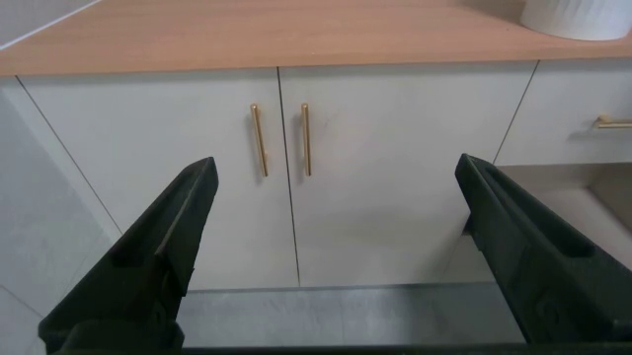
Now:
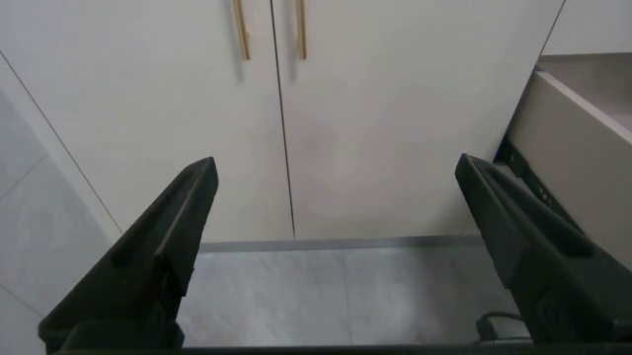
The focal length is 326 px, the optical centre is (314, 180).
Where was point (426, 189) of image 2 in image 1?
[408, 251]
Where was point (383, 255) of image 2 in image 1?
[375, 295]
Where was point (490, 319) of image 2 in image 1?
out of view
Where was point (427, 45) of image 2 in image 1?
[404, 162]
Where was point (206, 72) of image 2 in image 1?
[233, 180]
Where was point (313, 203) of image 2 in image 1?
[315, 261]
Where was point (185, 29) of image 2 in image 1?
[218, 155]
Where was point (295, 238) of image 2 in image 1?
[300, 285]
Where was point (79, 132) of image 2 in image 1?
[128, 217]
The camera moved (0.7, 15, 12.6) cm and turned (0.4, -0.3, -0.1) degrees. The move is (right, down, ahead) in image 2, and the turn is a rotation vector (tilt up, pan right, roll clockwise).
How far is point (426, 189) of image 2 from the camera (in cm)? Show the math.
Match in image 1: (408, 251)
Lens distortion: small
With the camera's turn undone = (408, 251) rotated by (-0.4, 0.3, 0.1) degrees = (410, 254)
Parallax in y = 254 - 189 = 65 px
Pixels from centre = 254 - 180 = 74 px
Depth = (focal length * move down - pixels from centre * move ahead) / parallax = (326 * 15 - 74 * 12.6) / 65 = (4890 - 932.4) / 65 = 3957.6 / 65 = 60.9 cm
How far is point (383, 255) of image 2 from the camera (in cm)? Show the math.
Match in image 1: (375, 295)
Lens distortion: small
With the camera's turn undone = (375, 295) rotated by (-0.4, 0.3, 0.1) degrees = (377, 298)
Parallax in y = 298 - 255 = 43 px
Pixels from centre = 298 - 180 = 118 px
Depth = (focal length * move down - pixels from centre * move ahead) / parallax = (326 * 15 - 118 * 12.6) / 43 = (4890 - 1486.8) / 43 = 3403.2 / 43 = 79.1 cm
